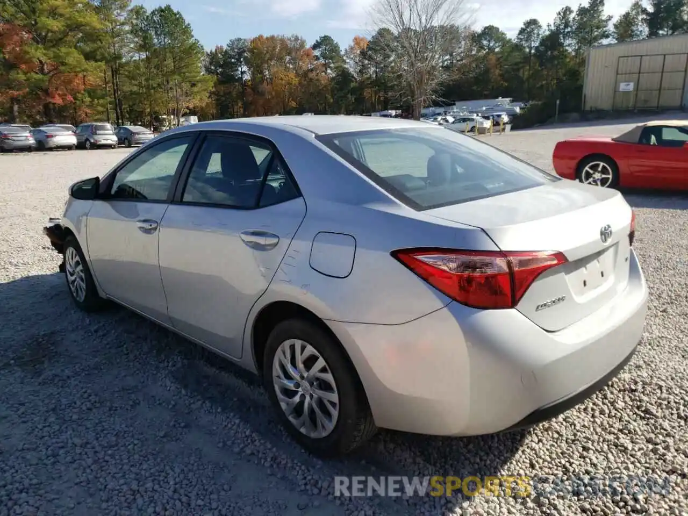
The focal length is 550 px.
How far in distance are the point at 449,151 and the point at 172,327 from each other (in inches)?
81.8

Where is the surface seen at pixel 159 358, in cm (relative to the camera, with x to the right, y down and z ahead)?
(-131, 71, 391)

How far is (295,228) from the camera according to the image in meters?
2.63

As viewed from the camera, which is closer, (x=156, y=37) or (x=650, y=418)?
(x=650, y=418)

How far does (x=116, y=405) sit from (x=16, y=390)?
0.74 meters

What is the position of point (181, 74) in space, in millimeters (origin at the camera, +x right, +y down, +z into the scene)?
(-16401, -18461, 55688)

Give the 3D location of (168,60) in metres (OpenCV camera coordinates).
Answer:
(-17.56, -19.77, 55.25)

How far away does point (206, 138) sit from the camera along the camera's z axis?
345 centimetres

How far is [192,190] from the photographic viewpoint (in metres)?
3.37

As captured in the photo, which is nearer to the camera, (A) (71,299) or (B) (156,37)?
(A) (71,299)

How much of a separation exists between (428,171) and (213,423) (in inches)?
72.7

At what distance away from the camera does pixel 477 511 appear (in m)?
2.40

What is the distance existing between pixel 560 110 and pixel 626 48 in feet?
22.8

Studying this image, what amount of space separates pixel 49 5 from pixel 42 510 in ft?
163

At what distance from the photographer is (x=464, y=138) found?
366cm

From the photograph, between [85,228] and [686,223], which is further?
[686,223]

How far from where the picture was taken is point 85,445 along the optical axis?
2891mm

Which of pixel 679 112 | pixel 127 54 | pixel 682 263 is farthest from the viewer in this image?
pixel 127 54

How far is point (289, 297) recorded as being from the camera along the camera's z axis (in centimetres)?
260

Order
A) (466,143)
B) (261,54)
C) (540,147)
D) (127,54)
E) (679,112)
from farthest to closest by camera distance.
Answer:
(261,54), (127,54), (679,112), (540,147), (466,143)

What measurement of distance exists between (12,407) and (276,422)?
161cm

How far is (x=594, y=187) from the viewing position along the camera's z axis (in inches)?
121

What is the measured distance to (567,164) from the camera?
34.3 ft
